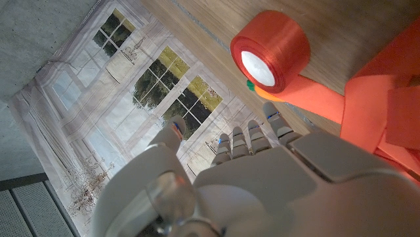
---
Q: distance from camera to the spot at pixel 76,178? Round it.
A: 65 cm
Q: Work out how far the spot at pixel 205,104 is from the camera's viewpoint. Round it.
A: 59 cm
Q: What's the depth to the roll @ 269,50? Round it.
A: 16 cm
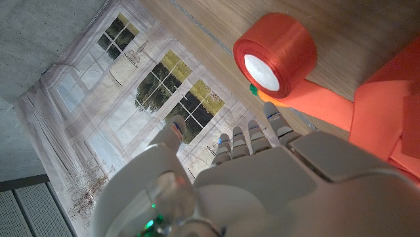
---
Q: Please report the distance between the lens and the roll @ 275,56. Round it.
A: 15 cm
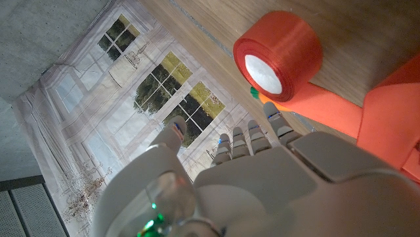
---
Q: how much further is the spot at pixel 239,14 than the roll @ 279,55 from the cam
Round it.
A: 6 cm
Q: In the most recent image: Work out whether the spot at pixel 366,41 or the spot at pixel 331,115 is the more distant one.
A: the spot at pixel 331,115
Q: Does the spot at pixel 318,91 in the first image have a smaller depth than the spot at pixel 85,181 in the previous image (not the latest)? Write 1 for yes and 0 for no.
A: 1
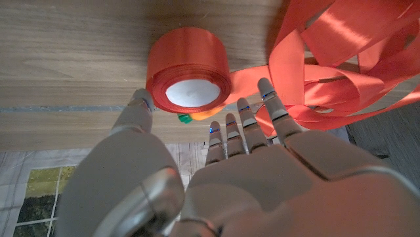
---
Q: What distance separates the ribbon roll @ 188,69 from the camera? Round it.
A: 12 cm
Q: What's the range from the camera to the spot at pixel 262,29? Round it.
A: 14 cm
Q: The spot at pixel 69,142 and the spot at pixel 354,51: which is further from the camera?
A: the spot at pixel 69,142
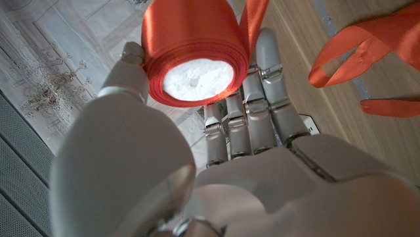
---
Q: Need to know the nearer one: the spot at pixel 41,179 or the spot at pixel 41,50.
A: the spot at pixel 41,50
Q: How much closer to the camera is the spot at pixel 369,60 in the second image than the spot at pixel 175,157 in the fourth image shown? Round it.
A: 37 cm
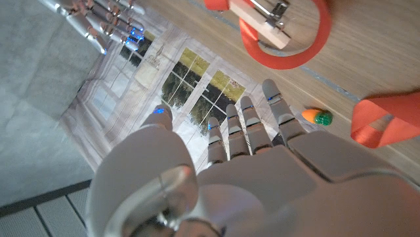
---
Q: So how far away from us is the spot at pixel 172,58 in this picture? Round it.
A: 71 cm
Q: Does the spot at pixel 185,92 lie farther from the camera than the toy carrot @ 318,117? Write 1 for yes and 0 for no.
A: 1
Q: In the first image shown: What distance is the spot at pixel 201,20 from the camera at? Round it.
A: 32 cm
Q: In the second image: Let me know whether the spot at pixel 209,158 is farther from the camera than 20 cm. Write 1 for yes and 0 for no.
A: 1
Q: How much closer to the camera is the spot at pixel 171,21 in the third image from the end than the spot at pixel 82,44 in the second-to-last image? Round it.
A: 38 cm
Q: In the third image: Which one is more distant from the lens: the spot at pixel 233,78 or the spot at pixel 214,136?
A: the spot at pixel 214,136
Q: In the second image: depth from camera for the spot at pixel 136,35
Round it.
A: 70 cm
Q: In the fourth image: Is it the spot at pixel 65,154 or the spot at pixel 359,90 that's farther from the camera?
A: the spot at pixel 65,154
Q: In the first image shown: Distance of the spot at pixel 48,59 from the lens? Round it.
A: 79 cm
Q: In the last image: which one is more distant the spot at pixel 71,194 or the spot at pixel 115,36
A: the spot at pixel 71,194
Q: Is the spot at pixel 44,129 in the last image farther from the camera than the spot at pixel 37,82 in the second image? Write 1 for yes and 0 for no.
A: 1
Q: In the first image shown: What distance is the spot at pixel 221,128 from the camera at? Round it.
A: 56 cm
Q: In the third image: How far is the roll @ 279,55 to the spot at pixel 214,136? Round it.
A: 43 cm
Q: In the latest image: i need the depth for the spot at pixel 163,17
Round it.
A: 75 cm
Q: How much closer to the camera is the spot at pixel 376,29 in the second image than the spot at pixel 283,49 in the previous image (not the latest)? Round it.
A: 34 cm
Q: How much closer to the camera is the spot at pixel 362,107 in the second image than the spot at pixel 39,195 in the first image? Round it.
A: 104 cm
